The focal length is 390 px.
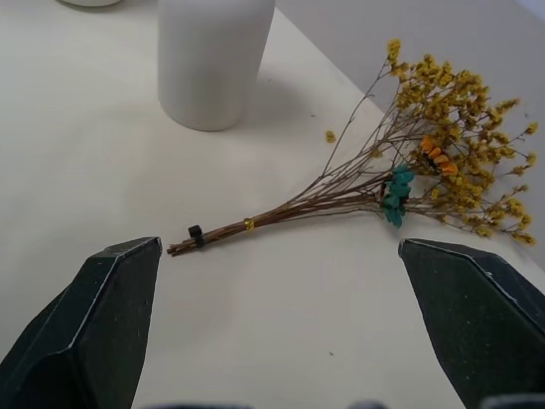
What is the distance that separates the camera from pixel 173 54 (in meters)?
0.253

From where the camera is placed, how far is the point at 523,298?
69 millimetres

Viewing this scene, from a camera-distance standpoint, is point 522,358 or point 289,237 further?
point 289,237

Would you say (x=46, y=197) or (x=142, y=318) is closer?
(x=142, y=318)

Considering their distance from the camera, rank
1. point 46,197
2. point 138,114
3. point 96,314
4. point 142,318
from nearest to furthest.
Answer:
point 96,314 < point 142,318 < point 46,197 < point 138,114

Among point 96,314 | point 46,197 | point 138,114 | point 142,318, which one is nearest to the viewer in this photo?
point 96,314

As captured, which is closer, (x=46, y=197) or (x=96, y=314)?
(x=96, y=314)

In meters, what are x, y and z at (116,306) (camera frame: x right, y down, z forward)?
(-0.029, 0.019, 0.070)

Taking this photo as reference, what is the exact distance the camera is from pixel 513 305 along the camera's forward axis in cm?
6.8

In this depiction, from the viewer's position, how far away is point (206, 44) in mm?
242

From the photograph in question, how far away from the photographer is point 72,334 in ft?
0.192

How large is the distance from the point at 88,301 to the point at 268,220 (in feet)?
0.695

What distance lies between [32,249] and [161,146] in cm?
11.5

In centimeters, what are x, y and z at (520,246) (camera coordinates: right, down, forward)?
(21.5, 3.7, 34.8)

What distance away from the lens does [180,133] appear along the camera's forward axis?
30.4cm

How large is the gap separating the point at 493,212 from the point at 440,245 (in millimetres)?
297

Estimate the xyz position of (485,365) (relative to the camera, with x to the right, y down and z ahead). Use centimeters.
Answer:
(3.9, 3.0, 7.3)

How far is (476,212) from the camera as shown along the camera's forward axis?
347 millimetres

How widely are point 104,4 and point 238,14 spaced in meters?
0.188

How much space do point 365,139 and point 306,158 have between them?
0.070m

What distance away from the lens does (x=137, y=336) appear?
3.17 inches

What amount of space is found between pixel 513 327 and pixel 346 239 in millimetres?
226

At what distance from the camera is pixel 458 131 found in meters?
0.316
